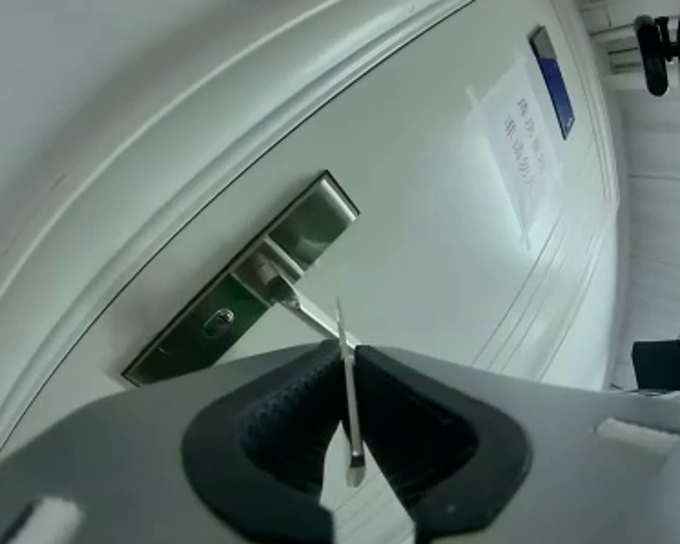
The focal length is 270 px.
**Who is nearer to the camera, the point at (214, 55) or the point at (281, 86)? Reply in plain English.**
Looking at the point at (214, 55) and the point at (281, 86), the camera sits closer to the point at (214, 55).

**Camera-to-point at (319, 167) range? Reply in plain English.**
Relative to the camera, the point at (319, 167) sits at a depth of 265 millimetres.

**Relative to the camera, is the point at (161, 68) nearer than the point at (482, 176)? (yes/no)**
yes

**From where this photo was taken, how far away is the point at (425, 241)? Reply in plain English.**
The camera is separated from the point at (425, 241) by 360 millimetres.

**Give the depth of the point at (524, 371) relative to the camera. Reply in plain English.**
The estimated depth of the point at (524, 371) from the camera is 665 millimetres.

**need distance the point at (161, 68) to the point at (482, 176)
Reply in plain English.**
The distance separating the point at (161, 68) and the point at (482, 176) is roughly 434 millimetres.

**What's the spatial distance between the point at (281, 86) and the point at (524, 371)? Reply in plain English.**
The actual distance between the point at (281, 86) and the point at (524, 371) is close to 841 millimetres.

